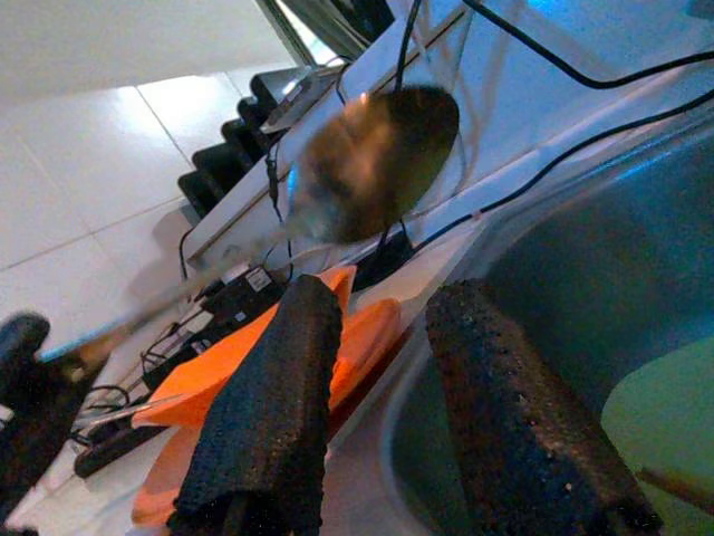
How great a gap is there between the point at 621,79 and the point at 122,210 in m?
0.86

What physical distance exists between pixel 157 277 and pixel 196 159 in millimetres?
250

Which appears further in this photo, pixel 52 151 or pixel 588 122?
pixel 52 151

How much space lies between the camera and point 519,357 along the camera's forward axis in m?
0.07

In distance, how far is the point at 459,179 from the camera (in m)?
0.52

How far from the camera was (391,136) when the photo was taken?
15.5 centimetres

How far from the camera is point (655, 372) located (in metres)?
0.34

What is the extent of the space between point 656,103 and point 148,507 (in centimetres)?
50.7

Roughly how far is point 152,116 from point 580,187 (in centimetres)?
92.1

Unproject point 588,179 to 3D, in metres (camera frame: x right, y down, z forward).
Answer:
(0.197, -0.070, 0.376)

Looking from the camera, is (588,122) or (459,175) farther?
(459,175)

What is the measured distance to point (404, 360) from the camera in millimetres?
275

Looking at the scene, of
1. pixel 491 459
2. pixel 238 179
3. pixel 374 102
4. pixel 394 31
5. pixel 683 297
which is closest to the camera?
pixel 491 459

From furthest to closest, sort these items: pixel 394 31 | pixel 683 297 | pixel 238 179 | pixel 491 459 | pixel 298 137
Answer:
pixel 238 179 → pixel 298 137 → pixel 394 31 → pixel 683 297 → pixel 491 459

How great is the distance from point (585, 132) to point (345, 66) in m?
0.28

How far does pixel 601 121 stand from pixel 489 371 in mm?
425

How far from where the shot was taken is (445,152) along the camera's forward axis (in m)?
0.17

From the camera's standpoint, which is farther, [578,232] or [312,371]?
[578,232]

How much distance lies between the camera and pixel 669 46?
371 mm

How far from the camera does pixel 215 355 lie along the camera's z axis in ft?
1.28

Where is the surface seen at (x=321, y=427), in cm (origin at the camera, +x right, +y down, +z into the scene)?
(-0.6, 2.6, 6.8)

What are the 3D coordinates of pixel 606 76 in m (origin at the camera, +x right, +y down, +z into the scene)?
(0.225, -0.166, 0.397)

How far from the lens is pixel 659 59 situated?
14.85 inches
